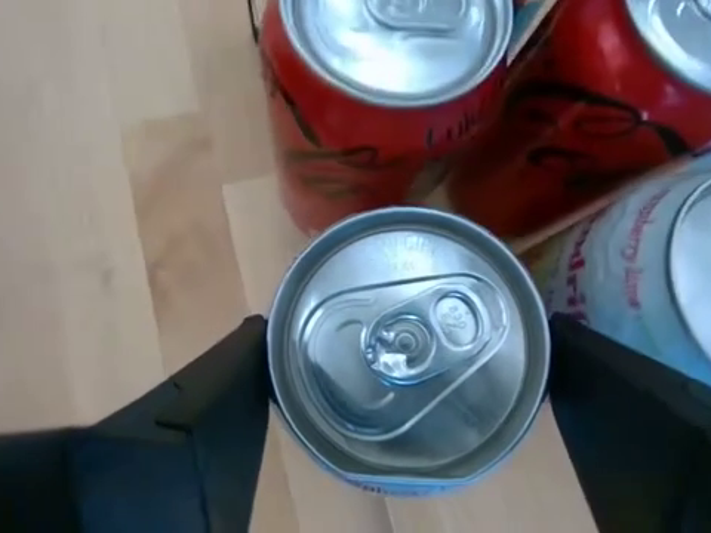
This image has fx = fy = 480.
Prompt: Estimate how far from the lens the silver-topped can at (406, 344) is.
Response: ~9.4 cm

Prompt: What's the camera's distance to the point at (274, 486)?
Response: ~23.0 cm

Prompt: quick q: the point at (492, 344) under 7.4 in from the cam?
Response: yep

